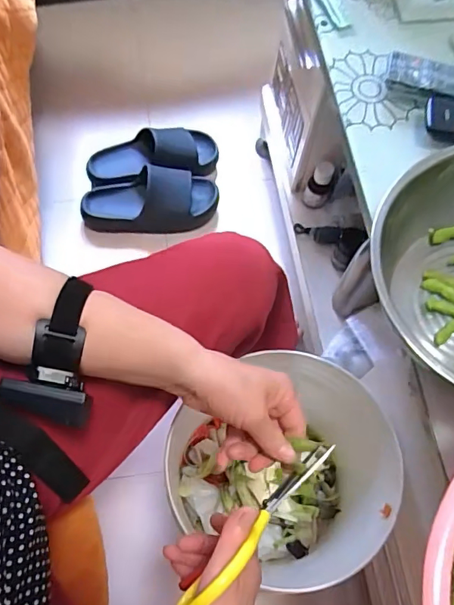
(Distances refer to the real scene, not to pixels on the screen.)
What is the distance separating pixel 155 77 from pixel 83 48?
0.187m

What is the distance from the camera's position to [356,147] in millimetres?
607

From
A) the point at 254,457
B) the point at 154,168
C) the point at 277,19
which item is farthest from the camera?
the point at 277,19

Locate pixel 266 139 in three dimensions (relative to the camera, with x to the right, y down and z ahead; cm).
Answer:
(7.7, -32.5, 109.3)

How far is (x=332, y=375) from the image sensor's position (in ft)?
1.897

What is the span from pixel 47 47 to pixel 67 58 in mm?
47

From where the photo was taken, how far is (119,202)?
0.989m

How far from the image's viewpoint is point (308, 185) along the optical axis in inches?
35.41

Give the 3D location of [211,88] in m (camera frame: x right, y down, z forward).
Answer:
(-0.044, -0.462, 1.182)

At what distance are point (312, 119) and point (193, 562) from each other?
71.2 centimetres

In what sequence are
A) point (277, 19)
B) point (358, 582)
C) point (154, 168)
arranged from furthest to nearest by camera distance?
point (277, 19) → point (154, 168) → point (358, 582)

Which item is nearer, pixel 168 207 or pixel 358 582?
pixel 358 582

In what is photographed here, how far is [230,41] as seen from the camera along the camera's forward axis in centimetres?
119.2

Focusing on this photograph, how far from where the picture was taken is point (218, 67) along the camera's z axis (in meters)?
1.191

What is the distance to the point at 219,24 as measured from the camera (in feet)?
4.010

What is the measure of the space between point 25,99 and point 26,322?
0.769 metres

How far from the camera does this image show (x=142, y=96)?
4.151 ft

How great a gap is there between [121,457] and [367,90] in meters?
0.531

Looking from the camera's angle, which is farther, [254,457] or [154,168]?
[154,168]

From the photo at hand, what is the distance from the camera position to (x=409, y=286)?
520 mm

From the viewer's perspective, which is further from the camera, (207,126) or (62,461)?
(207,126)

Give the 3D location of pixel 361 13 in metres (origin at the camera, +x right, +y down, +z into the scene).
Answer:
(0.168, -0.356, 0.700)

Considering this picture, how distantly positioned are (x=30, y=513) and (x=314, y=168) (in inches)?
29.43
